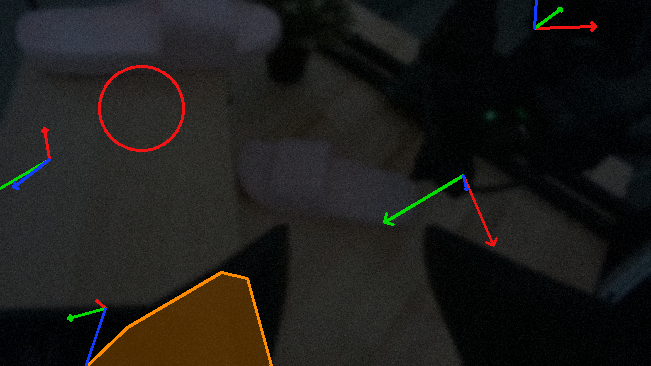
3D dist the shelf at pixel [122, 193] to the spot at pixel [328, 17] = 334 mm.
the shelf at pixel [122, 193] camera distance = 284 mm.
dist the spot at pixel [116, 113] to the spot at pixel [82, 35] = 82 mm.
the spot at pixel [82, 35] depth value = 320 mm.
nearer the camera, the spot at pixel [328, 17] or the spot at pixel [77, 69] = The spot at pixel [77, 69].
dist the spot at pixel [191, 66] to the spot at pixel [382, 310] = 357 mm.
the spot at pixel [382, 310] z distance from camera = 405 mm.
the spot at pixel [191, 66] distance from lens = 351 mm.
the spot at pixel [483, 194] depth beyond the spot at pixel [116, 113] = 191 mm.
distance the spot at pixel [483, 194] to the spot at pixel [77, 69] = 543 mm.
